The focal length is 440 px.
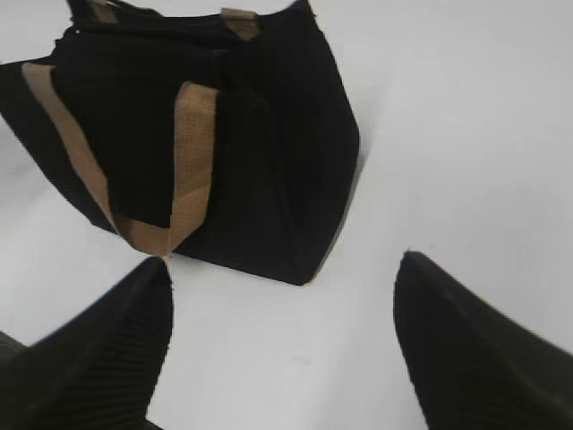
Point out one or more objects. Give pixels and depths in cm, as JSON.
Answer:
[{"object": "white table", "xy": [466, 134], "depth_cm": 41.3}]

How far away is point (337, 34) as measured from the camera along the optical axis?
20.25 inches

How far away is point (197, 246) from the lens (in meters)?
0.354

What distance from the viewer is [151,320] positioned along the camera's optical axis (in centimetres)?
10.4

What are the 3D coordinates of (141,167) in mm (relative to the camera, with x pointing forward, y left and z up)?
(286, 95, 20)

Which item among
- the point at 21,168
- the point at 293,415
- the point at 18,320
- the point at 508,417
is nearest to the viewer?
the point at 508,417

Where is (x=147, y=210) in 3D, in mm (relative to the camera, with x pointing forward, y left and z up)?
(316, 102, -8)

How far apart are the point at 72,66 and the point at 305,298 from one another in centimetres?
23.7

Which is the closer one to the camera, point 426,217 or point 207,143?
point 207,143

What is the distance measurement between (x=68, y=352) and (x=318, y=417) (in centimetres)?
28.2

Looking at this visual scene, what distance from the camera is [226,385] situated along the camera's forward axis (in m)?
0.341

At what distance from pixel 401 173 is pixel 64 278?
13.06 inches

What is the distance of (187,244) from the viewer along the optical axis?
355 millimetres

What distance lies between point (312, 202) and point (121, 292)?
22.7 cm

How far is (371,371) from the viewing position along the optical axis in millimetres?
326

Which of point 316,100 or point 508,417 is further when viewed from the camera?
point 316,100

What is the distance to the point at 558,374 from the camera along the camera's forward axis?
0.067 m

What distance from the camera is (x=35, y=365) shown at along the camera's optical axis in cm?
7.1
